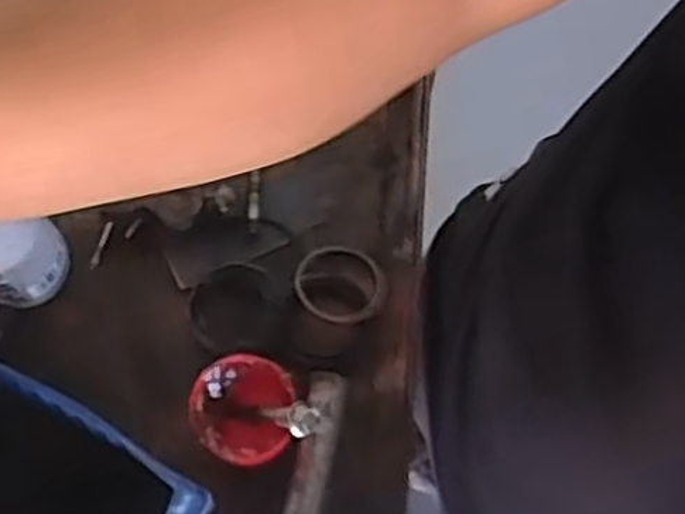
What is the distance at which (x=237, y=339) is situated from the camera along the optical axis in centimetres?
62.2

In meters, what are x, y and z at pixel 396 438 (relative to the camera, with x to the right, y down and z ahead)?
(0.034, 0.114, 0.597)

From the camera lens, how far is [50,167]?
30.2 centimetres

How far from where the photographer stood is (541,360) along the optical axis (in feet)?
1.379

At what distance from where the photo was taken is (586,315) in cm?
39.9

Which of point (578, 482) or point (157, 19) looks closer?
point (157, 19)

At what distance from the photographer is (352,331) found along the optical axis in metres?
0.631

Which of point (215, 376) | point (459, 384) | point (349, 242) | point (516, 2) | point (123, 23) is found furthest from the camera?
point (349, 242)

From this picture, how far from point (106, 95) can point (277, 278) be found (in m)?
0.349

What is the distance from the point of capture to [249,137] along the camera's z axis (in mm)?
351

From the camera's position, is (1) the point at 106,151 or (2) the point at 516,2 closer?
(1) the point at 106,151

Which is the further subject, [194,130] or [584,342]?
[584,342]

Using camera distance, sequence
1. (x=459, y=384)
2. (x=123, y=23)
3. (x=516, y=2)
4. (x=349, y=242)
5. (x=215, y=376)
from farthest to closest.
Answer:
1. (x=349, y=242)
2. (x=215, y=376)
3. (x=459, y=384)
4. (x=516, y=2)
5. (x=123, y=23)

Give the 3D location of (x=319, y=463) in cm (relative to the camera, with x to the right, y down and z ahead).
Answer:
(-1.4, 12.9, 59.0)

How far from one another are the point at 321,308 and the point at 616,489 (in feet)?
0.933

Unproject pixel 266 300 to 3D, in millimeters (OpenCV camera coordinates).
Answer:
(-51, 29, 636)

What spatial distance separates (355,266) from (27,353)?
0.229 m

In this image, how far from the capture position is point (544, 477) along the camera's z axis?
431mm

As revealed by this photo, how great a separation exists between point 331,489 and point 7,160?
0.353 m

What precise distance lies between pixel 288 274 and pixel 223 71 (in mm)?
333

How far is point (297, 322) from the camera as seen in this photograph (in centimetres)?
63.1

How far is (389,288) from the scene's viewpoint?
643 millimetres

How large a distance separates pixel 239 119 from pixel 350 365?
306mm
